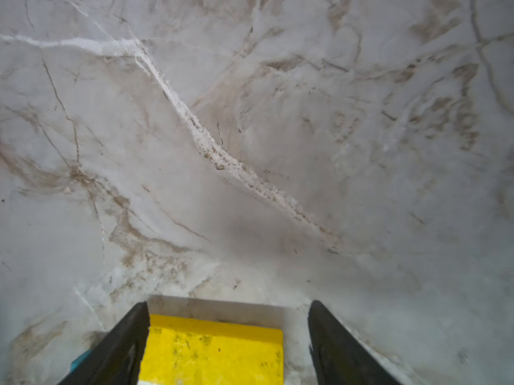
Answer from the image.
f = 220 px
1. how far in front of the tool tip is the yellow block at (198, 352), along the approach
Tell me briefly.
Around 0.7 centimeters forward.
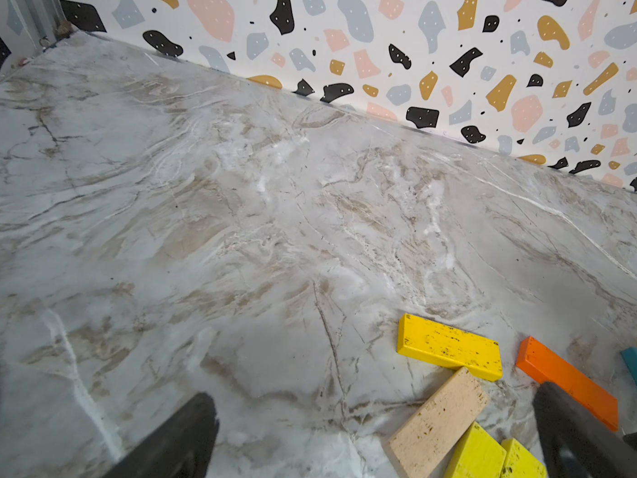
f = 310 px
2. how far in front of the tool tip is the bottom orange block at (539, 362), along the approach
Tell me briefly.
Around 13.2 centimeters forward.
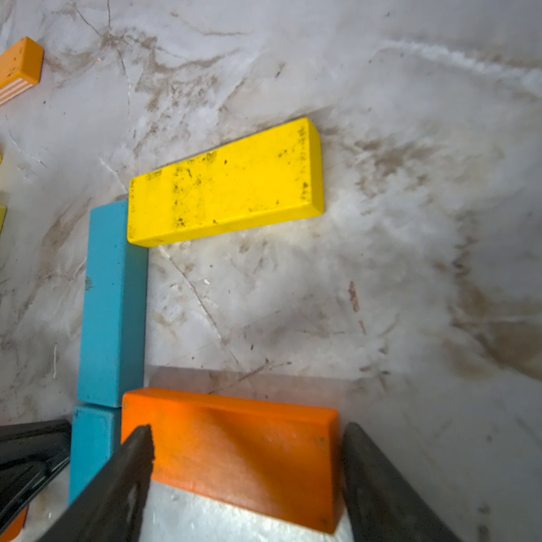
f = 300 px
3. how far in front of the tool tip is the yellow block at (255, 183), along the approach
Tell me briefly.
Around 4.8 centimeters forward.
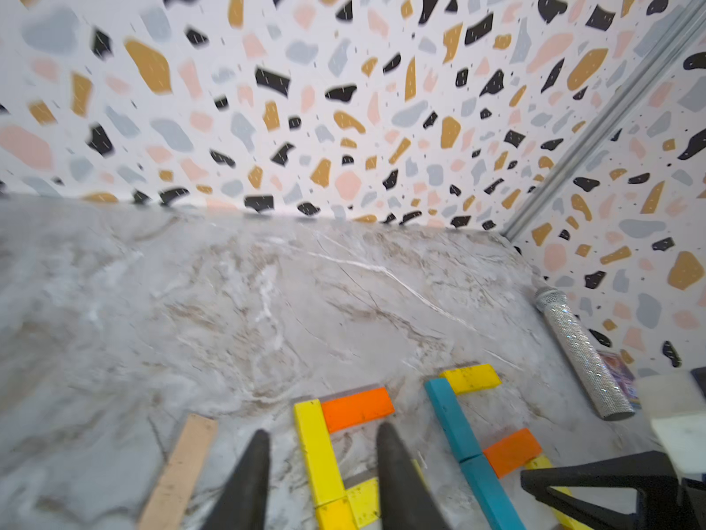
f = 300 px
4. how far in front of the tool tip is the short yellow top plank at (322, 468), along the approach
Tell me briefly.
Around 11.7 centimeters forward.
